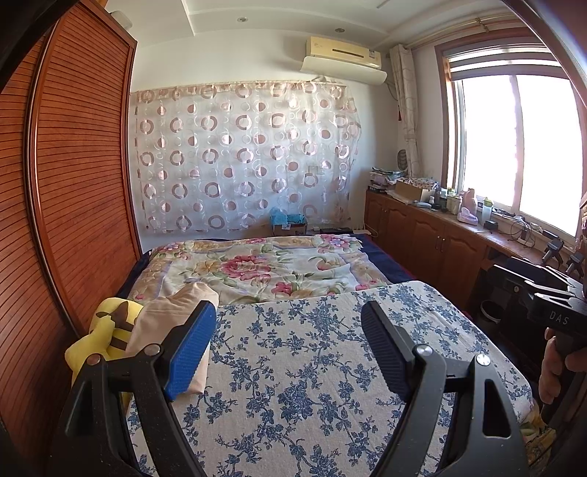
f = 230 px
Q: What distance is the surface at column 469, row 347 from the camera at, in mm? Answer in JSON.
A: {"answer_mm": 285}
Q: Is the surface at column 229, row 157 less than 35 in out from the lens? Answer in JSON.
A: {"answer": false}
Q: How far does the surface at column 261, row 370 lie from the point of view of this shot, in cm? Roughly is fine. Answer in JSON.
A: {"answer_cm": 31}
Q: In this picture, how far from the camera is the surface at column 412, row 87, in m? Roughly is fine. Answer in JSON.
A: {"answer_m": 1.59}
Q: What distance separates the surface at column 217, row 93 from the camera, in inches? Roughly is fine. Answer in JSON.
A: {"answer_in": 65}
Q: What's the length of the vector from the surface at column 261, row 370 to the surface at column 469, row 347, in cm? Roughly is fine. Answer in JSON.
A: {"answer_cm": 37}
